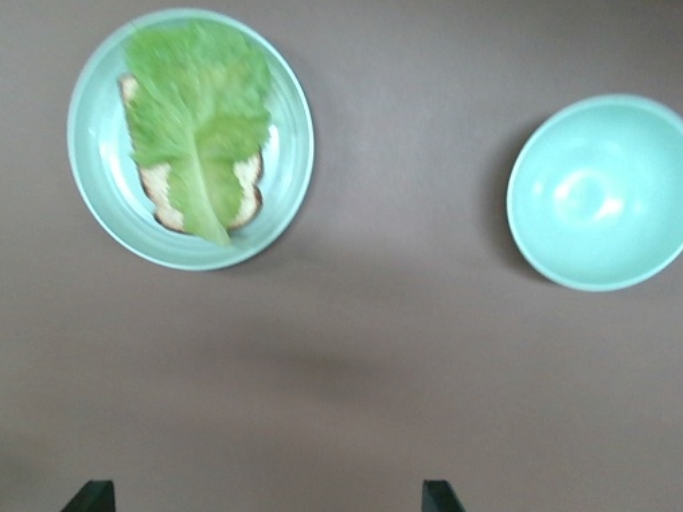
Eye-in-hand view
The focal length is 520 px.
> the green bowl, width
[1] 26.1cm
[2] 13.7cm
2
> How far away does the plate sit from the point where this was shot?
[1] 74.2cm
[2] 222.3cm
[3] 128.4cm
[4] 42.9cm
4
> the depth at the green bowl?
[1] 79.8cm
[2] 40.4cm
2
